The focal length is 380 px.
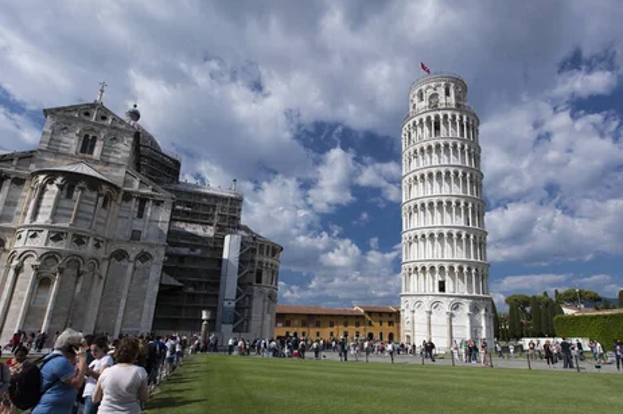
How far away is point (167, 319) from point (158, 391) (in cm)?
3466

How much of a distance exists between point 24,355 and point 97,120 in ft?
122

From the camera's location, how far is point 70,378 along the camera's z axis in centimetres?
514

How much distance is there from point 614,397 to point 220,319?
1586 inches

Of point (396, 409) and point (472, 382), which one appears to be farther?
point (472, 382)

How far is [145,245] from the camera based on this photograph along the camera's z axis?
119ft

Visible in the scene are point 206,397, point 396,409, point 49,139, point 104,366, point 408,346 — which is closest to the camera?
point 104,366

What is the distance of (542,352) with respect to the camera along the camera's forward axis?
3362cm

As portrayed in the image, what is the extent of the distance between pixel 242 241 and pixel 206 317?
13149 millimetres

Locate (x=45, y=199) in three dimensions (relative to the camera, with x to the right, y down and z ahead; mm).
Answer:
(-21695, -568, 32752)

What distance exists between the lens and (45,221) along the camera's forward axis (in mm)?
31821

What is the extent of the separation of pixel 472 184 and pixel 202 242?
123 ft

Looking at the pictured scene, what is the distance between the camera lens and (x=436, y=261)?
49.0 m

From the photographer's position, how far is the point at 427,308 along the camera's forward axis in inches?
1891

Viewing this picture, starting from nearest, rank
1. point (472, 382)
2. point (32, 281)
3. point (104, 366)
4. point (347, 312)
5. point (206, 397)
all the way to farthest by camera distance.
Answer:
point (104, 366) → point (206, 397) → point (472, 382) → point (32, 281) → point (347, 312)

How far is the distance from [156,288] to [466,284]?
36440 mm

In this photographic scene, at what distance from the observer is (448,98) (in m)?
56.1

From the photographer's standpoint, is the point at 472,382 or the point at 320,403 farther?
the point at 472,382

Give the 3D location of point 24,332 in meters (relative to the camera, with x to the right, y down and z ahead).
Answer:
(-20.50, 9.09, 28.71)

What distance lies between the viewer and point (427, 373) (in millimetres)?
19053

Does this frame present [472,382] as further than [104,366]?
Yes

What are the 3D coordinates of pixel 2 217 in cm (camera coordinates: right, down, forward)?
(-2558, 88, 3347)

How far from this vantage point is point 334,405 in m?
9.95
